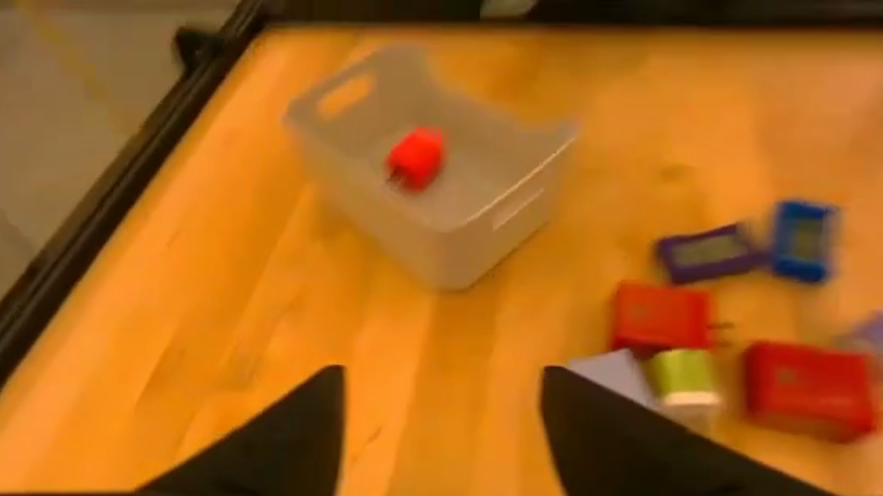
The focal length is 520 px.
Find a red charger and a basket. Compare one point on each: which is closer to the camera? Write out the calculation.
Red charger: at (808, 383), depth ≈ 29.2 cm
Basket: at (491, 218), depth ≈ 33.5 cm
Comparison: 29.2 < 33.5
Closer: red charger
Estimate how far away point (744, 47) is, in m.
0.532
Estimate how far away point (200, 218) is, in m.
0.475
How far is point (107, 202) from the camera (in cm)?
48.2
